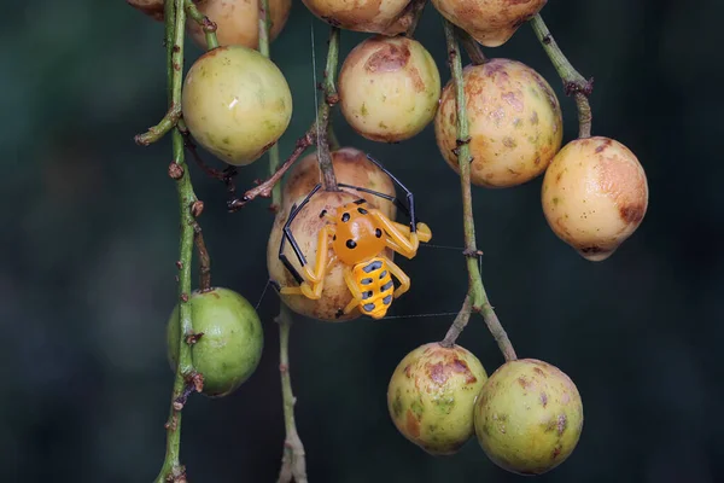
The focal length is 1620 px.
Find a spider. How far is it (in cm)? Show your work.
Position in the image: (357, 250)
Edge pixels: (278, 289), (421, 222)
Apparent size = √((421 − 278)² + (289 − 222)²) = 158 px
Actual size ≈ 3.1 cm
Depth = focal length × actual size / apparent size = 1620 × 3.1 / 158 = 31.8 cm
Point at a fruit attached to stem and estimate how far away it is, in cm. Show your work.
Position in the image: (502, 123)
Edge pixels: (489, 60), (515, 185)
Apparent size = √((515 − 489)² + (185 − 60)²) = 128 px
Actual size ≈ 2.5 cm
Depth = focal length × actual size / apparent size = 1620 × 2.5 / 128 = 31.6 cm
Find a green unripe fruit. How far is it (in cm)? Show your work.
Position in the image: (235, 103)
Edge pixels: (219, 47), (254, 161)
Apparent size = √((254 − 219)² + (161 − 47)²) = 119 px
Actual size ≈ 2.2 cm
Depth = focal length × actual size / apparent size = 1620 × 2.2 / 119 = 29.9 cm
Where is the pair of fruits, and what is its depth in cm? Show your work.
Position in the image: (486, 408)
Edge pixels: (390, 387), (581, 430)
Apparent size = √((581 − 390)² + (430 − 387)²) = 196 px
Actual size ≈ 3.8 cm
Depth = focal length × actual size / apparent size = 1620 × 3.8 / 196 = 31.4 cm
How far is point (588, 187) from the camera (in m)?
0.312
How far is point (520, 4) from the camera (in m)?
0.300
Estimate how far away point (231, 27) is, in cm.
32.6
